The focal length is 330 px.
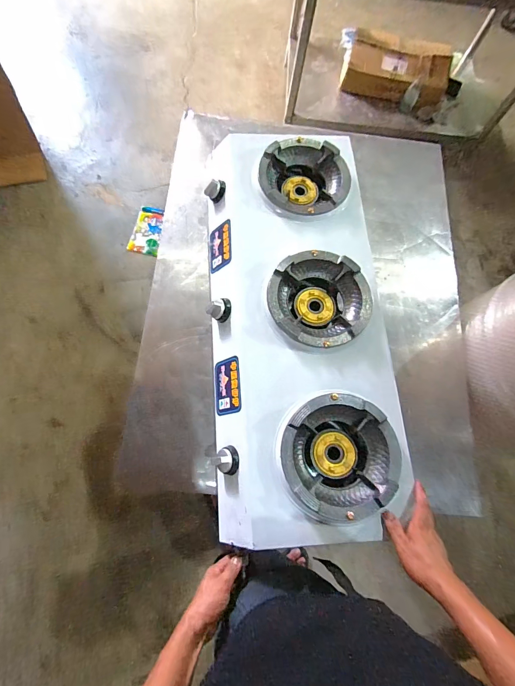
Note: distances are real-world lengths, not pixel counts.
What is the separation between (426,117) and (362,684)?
2.424m

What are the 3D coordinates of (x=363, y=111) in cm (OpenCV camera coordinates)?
(58.5, -129.1, 193.1)

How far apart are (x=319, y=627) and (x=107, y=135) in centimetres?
238.7

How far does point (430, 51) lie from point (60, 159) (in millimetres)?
2061

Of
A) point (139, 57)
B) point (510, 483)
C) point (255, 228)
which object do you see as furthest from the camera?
point (139, 57)

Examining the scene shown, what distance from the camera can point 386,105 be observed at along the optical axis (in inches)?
77.01

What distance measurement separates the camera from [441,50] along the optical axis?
1840 millimetres

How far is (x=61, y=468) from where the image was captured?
1.330 m

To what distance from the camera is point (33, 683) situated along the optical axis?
43.20 inches

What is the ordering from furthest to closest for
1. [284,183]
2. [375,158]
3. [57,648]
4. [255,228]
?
[57,648] > [375,158] > [284,183] > [255,228]

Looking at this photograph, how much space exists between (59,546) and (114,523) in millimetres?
220

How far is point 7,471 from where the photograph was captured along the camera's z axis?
1311 mm

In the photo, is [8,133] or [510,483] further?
[8,133]

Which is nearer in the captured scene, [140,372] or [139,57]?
[140,372]

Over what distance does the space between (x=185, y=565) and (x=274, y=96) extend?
2572 mm

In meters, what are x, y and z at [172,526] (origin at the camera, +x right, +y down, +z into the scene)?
(-0.351, 0.752, 1.304)

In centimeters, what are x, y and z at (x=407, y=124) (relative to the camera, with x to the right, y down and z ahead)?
(84.0, -122.8, 195.9)

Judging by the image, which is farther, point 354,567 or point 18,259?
point 18,259

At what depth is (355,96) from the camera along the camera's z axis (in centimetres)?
198.6

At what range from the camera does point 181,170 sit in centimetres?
88.3

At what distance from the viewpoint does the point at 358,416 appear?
24.50 inches

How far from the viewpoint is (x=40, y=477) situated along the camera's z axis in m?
1.300

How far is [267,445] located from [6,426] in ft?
4.471
